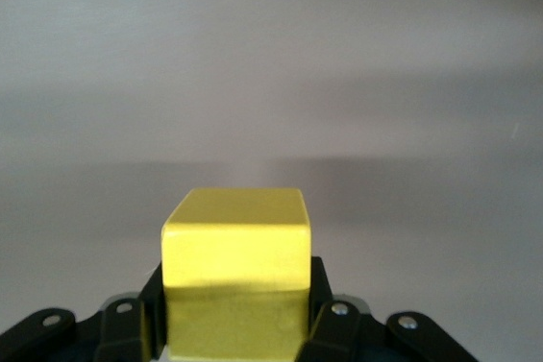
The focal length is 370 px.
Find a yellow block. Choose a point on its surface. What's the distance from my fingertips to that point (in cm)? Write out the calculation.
Where the fingertips would meet: at (245, 276), depth ≈ 16.4 cm
Yellow block: at (235, 243), depth ≈ 12.7 cm
Forward = object depth - fingertip depth = 12.7 - 16.4 = -3.7 cm
Right of the fingertips ≈ -0.1 cm
Down from the fingertips ≈ -2.5 cm
Total distance = √(forward² + right² + down²) = √((-3.7)² + (-0.1)² + (-2.5)²) = 4.5 cm
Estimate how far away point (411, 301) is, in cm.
28.4
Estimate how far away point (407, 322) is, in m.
0.106
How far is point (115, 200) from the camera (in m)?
0.274
